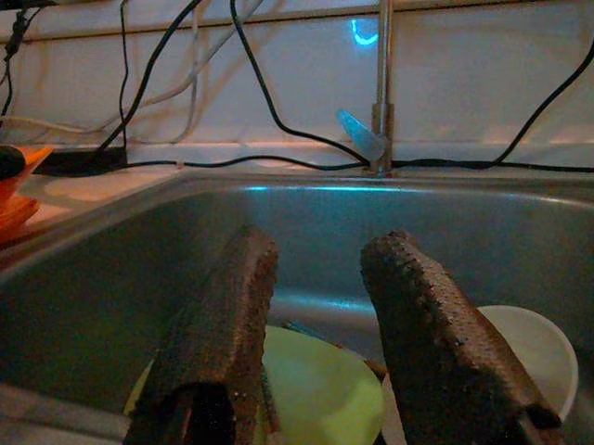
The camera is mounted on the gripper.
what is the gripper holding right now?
nothing, as far as i can see
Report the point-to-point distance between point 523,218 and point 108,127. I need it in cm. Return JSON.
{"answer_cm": 59.2}
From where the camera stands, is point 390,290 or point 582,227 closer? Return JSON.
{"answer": "point 390,290"}
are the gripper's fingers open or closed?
they're open, with a gap between them.
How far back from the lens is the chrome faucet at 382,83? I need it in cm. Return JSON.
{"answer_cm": 44.5}
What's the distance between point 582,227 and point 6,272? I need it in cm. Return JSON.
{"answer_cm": 48.3}
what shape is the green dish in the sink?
it looks round.
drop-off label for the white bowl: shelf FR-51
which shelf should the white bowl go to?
it should go to shelf FR-51.
